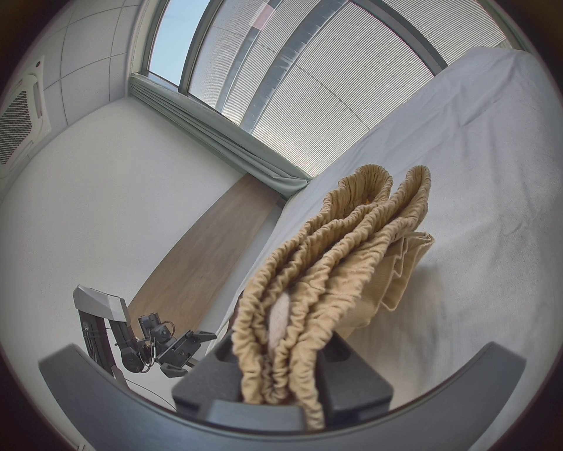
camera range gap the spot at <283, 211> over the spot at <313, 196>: 41.2 cm.
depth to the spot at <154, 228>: 81.1 cm.
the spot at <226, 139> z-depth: 115.1 cm.
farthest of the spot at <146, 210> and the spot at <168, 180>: The spot at <168, 180>.
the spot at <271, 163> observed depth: 122.1 cm.
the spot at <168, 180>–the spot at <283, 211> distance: 97.5 cm.
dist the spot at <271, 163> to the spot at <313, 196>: 56.0 cm.
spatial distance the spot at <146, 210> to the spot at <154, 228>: 15.4 cm.
